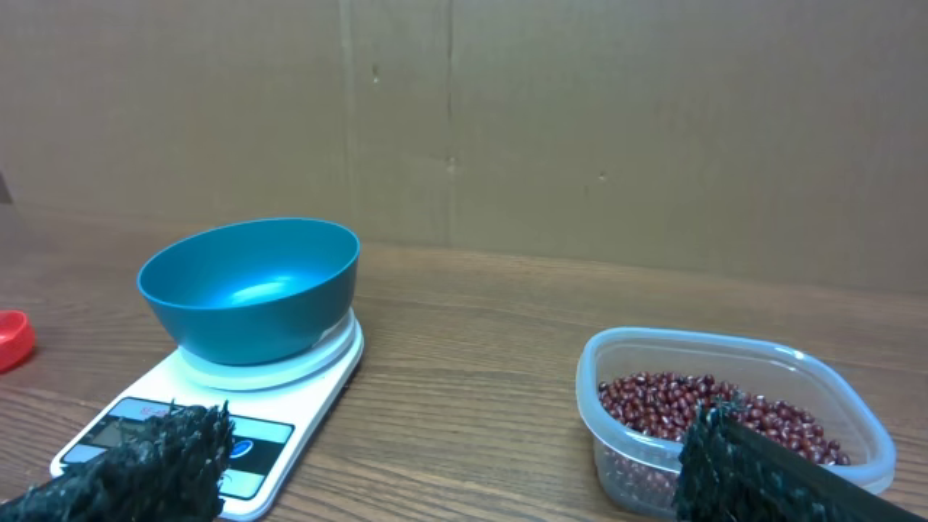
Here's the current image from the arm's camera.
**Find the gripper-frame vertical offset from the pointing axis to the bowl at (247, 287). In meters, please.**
Down 0.137 m.

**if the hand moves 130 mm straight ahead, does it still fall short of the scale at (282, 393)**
Yes.

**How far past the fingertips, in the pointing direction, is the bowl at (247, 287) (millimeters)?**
317 mm.

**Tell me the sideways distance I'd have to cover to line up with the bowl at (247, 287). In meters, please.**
Left 0.203 m.

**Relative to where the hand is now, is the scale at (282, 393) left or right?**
Left.

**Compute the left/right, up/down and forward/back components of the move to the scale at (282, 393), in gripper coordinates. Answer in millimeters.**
Left 132 mm, then down 162 mm, then forward 200 mm.

